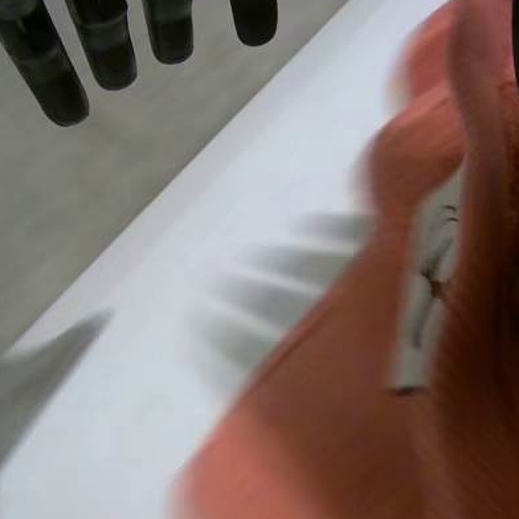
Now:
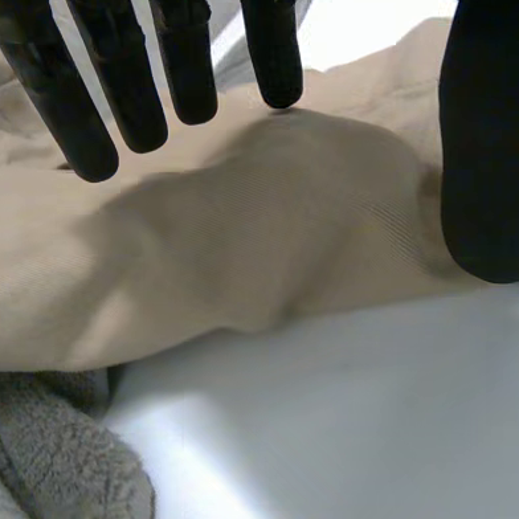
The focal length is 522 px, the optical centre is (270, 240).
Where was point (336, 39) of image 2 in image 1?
[39, 467]
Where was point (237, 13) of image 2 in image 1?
[130, 224]
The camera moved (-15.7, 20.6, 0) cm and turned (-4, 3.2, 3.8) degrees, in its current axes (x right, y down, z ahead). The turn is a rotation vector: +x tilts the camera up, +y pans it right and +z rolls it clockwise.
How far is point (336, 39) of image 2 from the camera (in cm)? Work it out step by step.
Same point in image 1: (39, 467)
Lens distortion: small
Without the rotation = (39, 467) rotated by (4, -3.2, -3.8) degrees = (25, 446)
Shift in y = 446 - 39 = 407 px
Pixels from centre = 446 - 240 = 206 px
Depth = (focal length * move down - pixels from centre * move ahead) / shift = (522 * 20.6 - 206 * 0) / 407 = (10753.2 - 0) / 407 = 10753.2 / 407 = 26.4 cm
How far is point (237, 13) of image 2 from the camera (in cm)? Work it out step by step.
Same point in image 1: (130, 224)
Lens distortion: small
Without the rotation = (130, 224) rotated by (4, -3.2, -3.8) degrees = (96, 197)
Shift in y = 197 - 13 = 184 px
Pixels from centre = 197 - 240 = -43 px
Depth = (focal length * move down - pixels from centre * move ahead) / shift = (522 * 20.6 - (-43) * 0) / 184 = (10753.2 - 0) / 184 = 10753.2 / 184 = 58.4 cm
